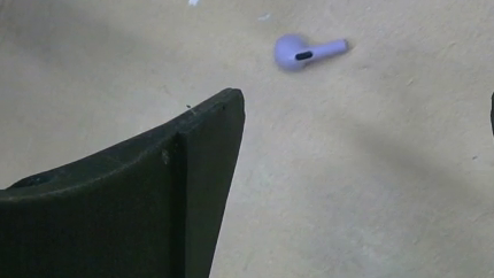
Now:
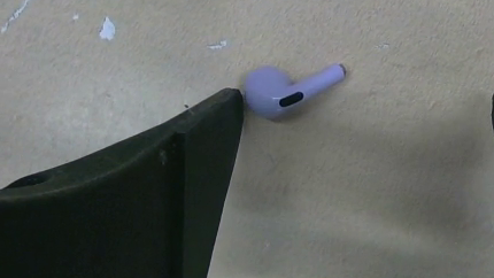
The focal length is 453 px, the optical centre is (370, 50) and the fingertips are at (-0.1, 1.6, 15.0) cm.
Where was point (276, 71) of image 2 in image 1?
[299, 40]
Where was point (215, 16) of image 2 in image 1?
out of view
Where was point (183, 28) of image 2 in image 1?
[242, 3]
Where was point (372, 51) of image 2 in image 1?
[370, 34]
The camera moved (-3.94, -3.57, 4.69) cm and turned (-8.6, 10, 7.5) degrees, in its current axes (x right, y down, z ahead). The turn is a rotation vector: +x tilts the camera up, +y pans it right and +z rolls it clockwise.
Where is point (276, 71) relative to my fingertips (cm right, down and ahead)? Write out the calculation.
Same point in image 1: (299, 40)
Lens distortion: small
Corrected for the turn = (299, 40) rotated by (8.6, -10, -7.5) degrees = (208, -15)
Parallax in y = -15 - 71 = -86 px
Pixels from centre = -15 - 50 = -65 px
Depth = (focal length × move down - pixels from centre × move ahead) / parallax = (453 × (-3.57) - (-65) × 4.69) / (-86) = (-1617.21 - (-304.85)) / (-86) = -1312.36 / (-86) = 15.3 cm
Right of the camera = (x - centre x) × depth / focal length = (276 - 370) × 15.3 / 453 = -3.2 cm
Down from the camera = (y - centre y) × depth / focal length = (71 - 50) × 15.3 / 453 = 0.7 cm
Offset = (right, down, depth) - fingertips = (-3.2, 0.7, 15.3) - (-0.1, 1.6, 15.0) = (-3.1, -0.9, 0.3) cm
Between the fingers? maybe
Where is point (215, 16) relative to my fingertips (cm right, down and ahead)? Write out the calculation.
Same point in image 1: out of view, so can't triangulate
Depth ≈ 15.0 cm
Right of the camera = (x - centre x) × depth / focal length = (215 - 370) × 15.0 / 453 = -5.1 cm
Down from the camera = (y - centre y) × depth / focal length = (16 - 50) × 15.0 / 453 = -1.1 cm
Offset = (right, down, depth) - fingertips = (-5.1, -1.1, 15.0) - (-0.1, 1.6, 15.0) = (-5.0, -2.7, 0.0) cm
Between the fingers? no
